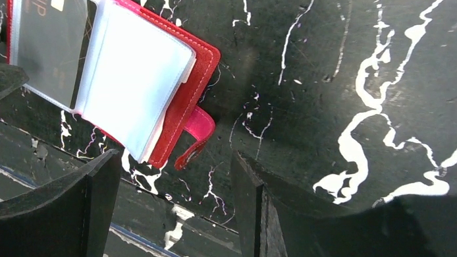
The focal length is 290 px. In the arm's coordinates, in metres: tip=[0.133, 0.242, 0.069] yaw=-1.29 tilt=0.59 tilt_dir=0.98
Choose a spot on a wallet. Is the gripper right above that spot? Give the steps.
Wallet: pixel (117, 66)
Spot straight below the gripper: (206, 118)
Gap right in the image ≈ -0.059 m
Gap up in the image ≈ 0.033 m
Image right, in the arm's axes = (cos(yaw), sin(yaw)) = (cos(-1.29), sin(-1.29)) = (0.277, -0.961)
Image up, in the arm's axes = (-sin(yaw), cos(yaw)) = (0.961, 0.277)
Move = gap right * image right + gap up * image up = -0.059 * (0.277, -0.961) + 0.033 * (0.961, 0.277) = (0.015, 0.066) m
Target = tip + move = (0.133, 0.242) + (0.015, 0.066) = (0.148, 0.308) m
Length of the move = sqrt(0.015^2 + 0.066^2) = 0.068 m
Lined up (within 0.02 m)? 0.068 >= 0.02, so no
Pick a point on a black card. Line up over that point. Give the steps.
Black card: pixel (57, 17)
Spot straight below the gripper: (206, 118)
Gap right in the image ≈ -0.099 m
Gap up in the image ≈ 0.063 m
Image right, in the arm's axes = (cos(yaw), sin(yaw)) = (cos(-1.29), sin(-1.29)) = (0.277, -0.961)
Image up, in the arm's axes = (-sin(yaw), cos(yaw)) = (0.961, 0.277)
Move = gap right * image right + gap up * image up = -0.099 * (0.277, -0.961) + 0.063 * (0.961, 0.277) = (0.033, 0.113) m
Target = tip + move = (0.133, 0.242) + (0.033, 0.113) = (0.166, 0.355) m
Length of the move = sqrt(0.033^2 + 0.113^2) = 0.118 m
Lined up before moving (within 0.02 m)? 0.118 >= 0.02, so no
